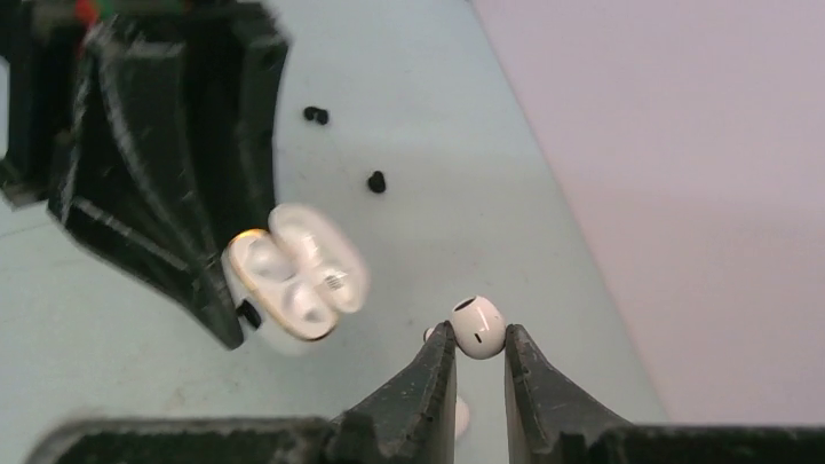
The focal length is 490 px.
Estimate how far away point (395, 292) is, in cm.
49.6
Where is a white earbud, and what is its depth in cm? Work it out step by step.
Location: (476, 317)
Edges: (468, 299), (491, 357)
Span in the image = √((491 − 468)² + (357 − 299)²) = 62 px
Actual span ≈ 1.7 cm
Distance from the camera = focal length × actual span ÷ span in the image = 490 × 1.7 ÷ 62 = 13.4 cm
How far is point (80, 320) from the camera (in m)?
0.32
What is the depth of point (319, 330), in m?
0.20
